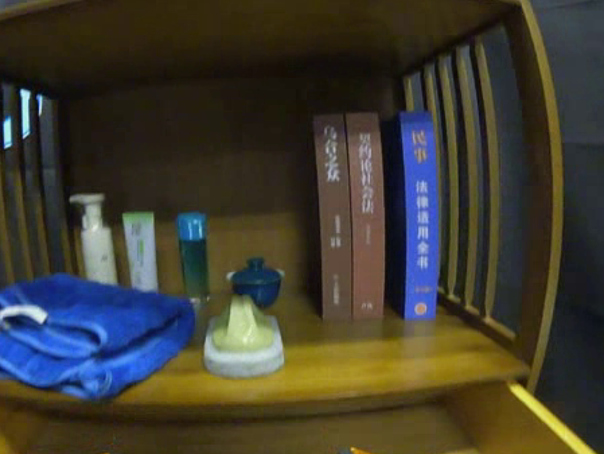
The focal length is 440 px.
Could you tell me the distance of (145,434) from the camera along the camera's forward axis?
0.408 meters

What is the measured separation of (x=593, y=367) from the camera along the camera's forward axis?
0.718 m

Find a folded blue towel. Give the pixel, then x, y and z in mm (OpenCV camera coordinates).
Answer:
(84, 332), at (-187, 102, 336)

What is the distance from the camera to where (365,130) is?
19.08 inches

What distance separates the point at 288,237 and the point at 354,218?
17.7 cm

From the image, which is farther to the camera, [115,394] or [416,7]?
[416,7]

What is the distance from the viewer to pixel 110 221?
24.61 inches

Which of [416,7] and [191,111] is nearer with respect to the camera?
[416,7]

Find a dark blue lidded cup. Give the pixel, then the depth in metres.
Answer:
(256, 282), 0.530 metres

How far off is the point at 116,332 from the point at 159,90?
0.442 meters

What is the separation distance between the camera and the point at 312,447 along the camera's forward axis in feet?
1.305

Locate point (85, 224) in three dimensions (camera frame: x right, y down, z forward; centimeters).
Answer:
(-28.5, -1.0, 53.6)

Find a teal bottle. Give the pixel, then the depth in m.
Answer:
(194, 253), 0.554 m

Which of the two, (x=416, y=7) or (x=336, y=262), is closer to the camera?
(x=416, y=7)

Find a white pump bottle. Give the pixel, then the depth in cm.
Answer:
[96, 237], 53.5 cm

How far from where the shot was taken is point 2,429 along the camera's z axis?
1.003 ft

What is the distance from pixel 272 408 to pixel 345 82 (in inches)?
20.90

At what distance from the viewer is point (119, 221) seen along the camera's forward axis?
0.626 metres

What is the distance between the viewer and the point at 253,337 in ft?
1.209

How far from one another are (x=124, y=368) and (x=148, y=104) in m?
0.461

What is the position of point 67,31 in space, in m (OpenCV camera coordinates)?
(-0.201, -0.216, 0.327)
